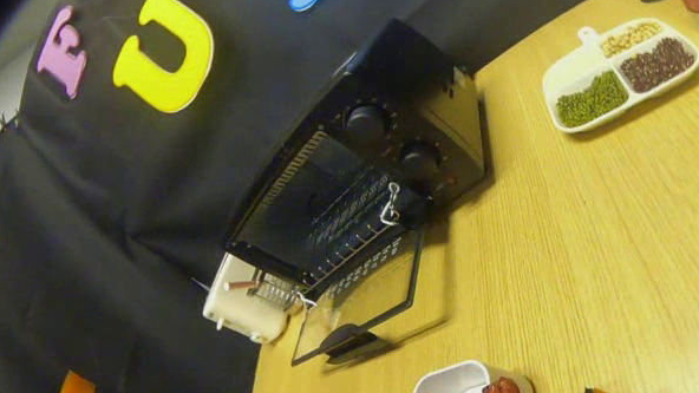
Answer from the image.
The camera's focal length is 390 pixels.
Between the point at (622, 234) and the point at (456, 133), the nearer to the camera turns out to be the point at (622, 234).
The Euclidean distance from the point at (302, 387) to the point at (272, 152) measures 15.2 in.
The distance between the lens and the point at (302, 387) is 20.5 in.
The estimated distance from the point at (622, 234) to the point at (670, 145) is 3.3 in.
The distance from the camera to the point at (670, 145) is 7.5 in.
